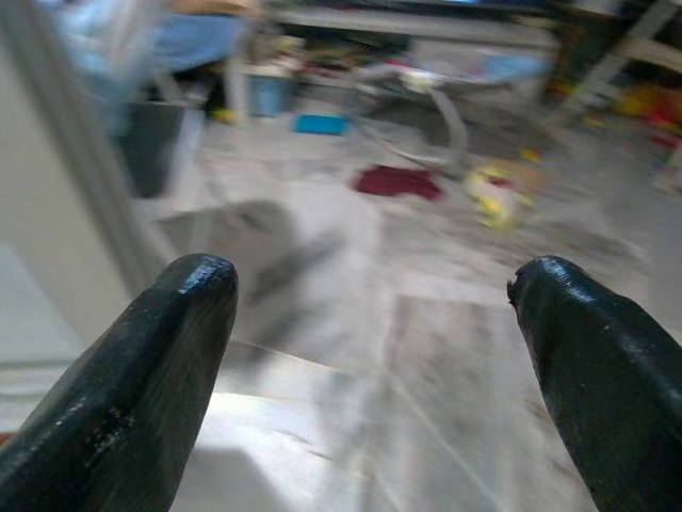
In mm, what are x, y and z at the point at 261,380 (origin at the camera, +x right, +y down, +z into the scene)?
(-167, 273, 911)

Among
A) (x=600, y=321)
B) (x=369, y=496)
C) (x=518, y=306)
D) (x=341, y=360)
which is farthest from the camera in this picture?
(x=341, y=360)

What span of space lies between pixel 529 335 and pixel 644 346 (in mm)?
35

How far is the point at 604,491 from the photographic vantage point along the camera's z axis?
73mm

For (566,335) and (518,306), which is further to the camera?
(518,306)

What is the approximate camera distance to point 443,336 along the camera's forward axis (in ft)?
3.293

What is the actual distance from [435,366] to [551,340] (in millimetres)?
908

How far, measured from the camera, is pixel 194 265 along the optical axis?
9.1 centimetres

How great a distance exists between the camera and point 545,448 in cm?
83.4

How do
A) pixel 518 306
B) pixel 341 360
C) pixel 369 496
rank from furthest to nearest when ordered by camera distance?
pixel 341 360 > pixel 369 496 > pixel 518 306

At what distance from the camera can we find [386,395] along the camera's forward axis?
35.24 inches

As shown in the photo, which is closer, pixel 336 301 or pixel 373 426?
pixel 373 426

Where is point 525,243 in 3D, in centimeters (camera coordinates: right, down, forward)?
(53.7, -1.9, 125.7)

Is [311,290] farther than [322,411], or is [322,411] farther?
[311,290]

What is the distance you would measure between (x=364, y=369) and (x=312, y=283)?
277mm

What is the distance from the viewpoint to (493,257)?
1.209 metres

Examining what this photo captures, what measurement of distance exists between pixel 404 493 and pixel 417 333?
1.132 ft

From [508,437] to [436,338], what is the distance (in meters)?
0.249

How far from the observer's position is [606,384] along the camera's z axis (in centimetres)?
7.1

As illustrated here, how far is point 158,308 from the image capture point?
72 millimetres

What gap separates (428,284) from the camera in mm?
1123

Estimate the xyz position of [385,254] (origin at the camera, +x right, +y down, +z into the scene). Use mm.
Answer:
(122, 11, 1200)

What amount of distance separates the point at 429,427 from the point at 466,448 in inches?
2.98
